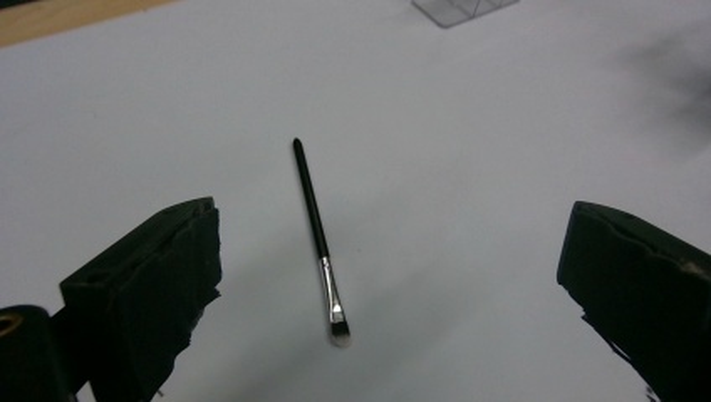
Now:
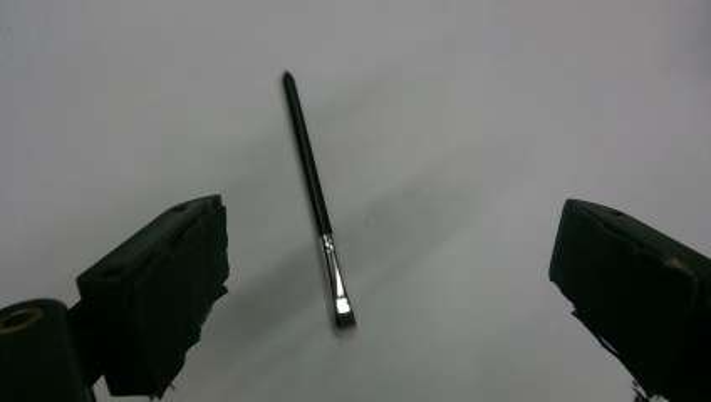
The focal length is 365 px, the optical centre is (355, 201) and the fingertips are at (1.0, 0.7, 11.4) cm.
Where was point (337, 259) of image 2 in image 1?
[334, 278]
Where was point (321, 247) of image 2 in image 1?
[320, 268]
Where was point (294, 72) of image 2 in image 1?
[301, 138]
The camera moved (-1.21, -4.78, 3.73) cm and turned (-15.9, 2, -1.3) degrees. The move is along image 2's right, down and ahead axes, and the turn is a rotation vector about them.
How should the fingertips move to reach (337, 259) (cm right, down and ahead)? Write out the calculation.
Match in image 1: (334, 278)
Lens distortion: small
Corrected for the turn = (334, 278) rotated by (15.9, -2, 1.3) degrees = (321, 175)
Shift in y = 175 - 259 = -84 px
Pixels from centre = 175 - 201 = -26 px
Depth = (focal length * move down - pixels from centre * move ahead) / shift = (365 * (-4.78) - (-26) * 3.73) / (-84) = (-1744.7 - (-96.98)) / (-84) = -1647.72 / (-84) = 19.6 cm
Right of the camera = (x - centre x) * depth / focal length = (337 - 355) * 19.6 / 365 = -1.0 cm
Down from the camera = (y - centre y) * depth / focal length = (259 - 201) * 19.6 / 365 = 3.1 cm
Offset = (right, down, depth) - fingertips = (-1.0, 3.1, 19.6) - (1.0, 0.7, 11.4) = (-2.0, 2.4, 8.2) cm
Between the fingers? no
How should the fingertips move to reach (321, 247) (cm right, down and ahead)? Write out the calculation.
Match in image 1: (320, 268)
Lens distortion: small
Corrected for the turn = (320, 268) rotated by (15.9, -2, 1.3) degrees = (307, 165)
Shift in y = 165 - 247 = -82 px
Pixels from centre = 165 - 201 = -36 px
Depth = (focal length * move down - pixels from centre * move ahead) / shift = (365 * (-4.78) - (-36) * 3.73) / (-82) = (-1744.7 - (-134.28)) / (-82) = -1610.42 / (-82) = 19.6 cm
Right of the camera = (x - centre x) * depth / focal length = (321 - 355) * 19.6 / 365 = -1.8 cm
Down from the camera = (y - centre y) * depth / focal length = (247 - 201) * 19.6 / 365 = 2.5 cm
Offset = (right, down, depth) - fingertips = (-1.8, 2.5, 19.6) - (1.0, 0.7, 11.4) = (-2.8, 1.8, 8.2) cm
Between the fingers? no
